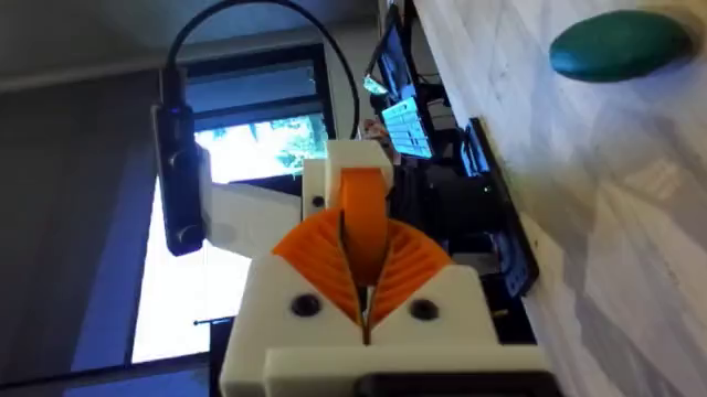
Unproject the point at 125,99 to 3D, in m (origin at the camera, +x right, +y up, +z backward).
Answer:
(-1.089, 0.438, -1.888)

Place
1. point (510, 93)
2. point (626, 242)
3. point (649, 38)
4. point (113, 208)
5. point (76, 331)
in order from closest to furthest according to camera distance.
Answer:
point (649, 38)
point (626, 242)
point (510, 93)
point (76, 331)
point (113, 208)

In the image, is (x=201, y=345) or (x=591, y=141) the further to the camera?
(x=201, y=345)

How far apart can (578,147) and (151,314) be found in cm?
168.8

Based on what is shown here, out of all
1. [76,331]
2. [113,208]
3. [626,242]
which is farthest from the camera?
[113,208]

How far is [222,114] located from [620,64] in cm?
211.5

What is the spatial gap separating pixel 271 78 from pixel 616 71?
204.0cm

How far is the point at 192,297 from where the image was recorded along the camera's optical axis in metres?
1.607

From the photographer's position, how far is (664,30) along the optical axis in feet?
0.556

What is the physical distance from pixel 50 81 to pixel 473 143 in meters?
2.122

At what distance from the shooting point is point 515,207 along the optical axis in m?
0.396

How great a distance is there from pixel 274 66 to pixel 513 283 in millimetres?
1873

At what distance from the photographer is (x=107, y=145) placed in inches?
71.17

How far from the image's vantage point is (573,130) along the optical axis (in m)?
0.277

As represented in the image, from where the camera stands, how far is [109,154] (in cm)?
179.2

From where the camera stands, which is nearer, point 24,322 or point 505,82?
point 505,82

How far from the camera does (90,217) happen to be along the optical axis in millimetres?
1683

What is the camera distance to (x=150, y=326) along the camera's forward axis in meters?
1.556

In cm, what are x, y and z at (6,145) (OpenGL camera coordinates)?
(-155.0, 21.3, -177.6)

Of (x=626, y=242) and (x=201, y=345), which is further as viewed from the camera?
(x=201, y=345)

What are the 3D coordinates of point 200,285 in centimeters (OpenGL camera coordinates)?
(-63.4, -37.1, -162.6)

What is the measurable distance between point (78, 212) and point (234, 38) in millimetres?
1019

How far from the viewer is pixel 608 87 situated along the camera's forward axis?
23.4 cm
